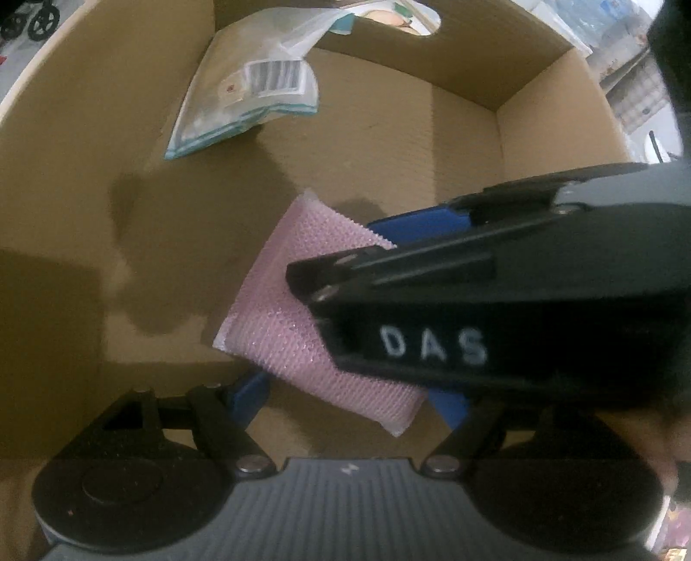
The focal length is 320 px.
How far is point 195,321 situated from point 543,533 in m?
0.17

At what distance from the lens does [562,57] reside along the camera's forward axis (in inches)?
6.53

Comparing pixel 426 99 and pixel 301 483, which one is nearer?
pixel 301 483

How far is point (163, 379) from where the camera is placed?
0.15 meters

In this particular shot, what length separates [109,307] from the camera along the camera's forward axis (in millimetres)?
139

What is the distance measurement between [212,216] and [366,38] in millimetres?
183

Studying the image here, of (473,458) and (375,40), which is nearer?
(473,458)

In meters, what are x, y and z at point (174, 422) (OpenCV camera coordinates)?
(-0.054, 0.040, 0.083)

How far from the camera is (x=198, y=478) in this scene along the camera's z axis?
0.05 meters

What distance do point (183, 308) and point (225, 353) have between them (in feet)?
0.11

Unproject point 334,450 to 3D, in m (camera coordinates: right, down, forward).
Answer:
(-0.009, 0.087, 0.164)

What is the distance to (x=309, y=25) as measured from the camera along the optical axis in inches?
5.79

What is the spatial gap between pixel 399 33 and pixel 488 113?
0.366 feet

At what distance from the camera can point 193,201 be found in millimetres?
163

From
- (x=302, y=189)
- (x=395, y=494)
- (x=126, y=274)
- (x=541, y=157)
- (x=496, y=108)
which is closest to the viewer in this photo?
(x=395, y=494)

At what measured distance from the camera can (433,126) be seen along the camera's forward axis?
219 mm

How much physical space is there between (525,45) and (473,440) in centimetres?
27.7

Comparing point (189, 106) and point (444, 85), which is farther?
point (444, 85)

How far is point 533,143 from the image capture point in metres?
0.22

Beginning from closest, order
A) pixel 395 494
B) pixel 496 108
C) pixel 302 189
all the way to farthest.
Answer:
pixel 395 494, pixel 302 189, pixel 496 108

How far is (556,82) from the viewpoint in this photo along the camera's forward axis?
0.18 meters

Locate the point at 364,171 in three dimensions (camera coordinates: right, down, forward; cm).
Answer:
(0.9, -7.8, 19.6)

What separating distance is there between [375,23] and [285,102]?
12.9cm
